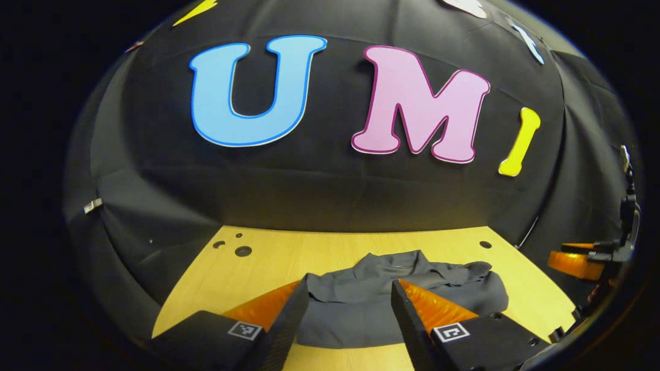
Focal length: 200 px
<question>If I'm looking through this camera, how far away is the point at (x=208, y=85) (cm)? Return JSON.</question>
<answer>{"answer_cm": 32.0}</answer>
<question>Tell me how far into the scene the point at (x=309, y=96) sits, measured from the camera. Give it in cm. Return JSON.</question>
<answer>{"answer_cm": 37.2}</answer>
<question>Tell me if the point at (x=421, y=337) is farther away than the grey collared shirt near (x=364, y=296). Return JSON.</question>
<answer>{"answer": false}</answer>
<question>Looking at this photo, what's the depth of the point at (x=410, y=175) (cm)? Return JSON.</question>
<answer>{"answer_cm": 48.2}</answer>
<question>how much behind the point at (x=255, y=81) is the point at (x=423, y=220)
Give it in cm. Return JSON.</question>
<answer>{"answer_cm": 24.3}</answer>
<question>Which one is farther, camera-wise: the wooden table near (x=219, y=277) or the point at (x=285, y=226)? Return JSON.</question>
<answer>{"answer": "point at (x=285, y=226)"}</answer>
